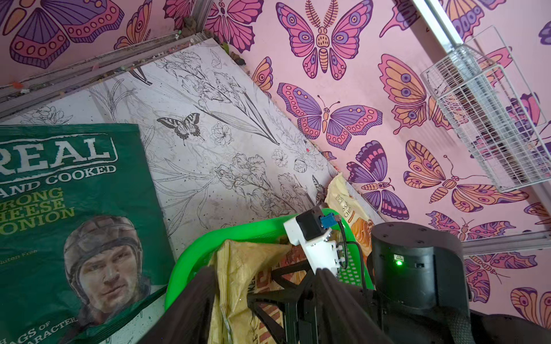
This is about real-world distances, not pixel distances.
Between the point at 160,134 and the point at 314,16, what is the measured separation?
1.470 feet

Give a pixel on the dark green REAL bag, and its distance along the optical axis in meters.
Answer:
(75, 208), 0.236 meters

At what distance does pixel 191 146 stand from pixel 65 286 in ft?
0.816

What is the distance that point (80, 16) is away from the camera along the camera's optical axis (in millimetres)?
314

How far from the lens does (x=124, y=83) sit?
35.6cm

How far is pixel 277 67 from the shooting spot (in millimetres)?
579

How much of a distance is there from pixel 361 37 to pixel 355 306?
0.573 m

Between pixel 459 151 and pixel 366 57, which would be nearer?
pixel 366 57

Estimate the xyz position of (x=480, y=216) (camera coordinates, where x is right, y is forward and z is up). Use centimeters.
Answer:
(71.9, 64.9, -15.1)

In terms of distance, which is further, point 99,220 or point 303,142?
point 303,142

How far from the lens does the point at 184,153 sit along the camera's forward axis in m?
0.369

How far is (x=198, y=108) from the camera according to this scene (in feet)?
1.424

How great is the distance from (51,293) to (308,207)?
46.2cm

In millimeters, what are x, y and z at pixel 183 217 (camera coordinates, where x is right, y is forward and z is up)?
(-138, 323, -76)

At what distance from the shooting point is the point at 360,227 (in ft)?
1.929

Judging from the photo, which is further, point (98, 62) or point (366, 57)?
point (366, 57)

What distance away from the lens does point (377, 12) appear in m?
0.441

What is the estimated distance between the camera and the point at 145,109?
1.177ft
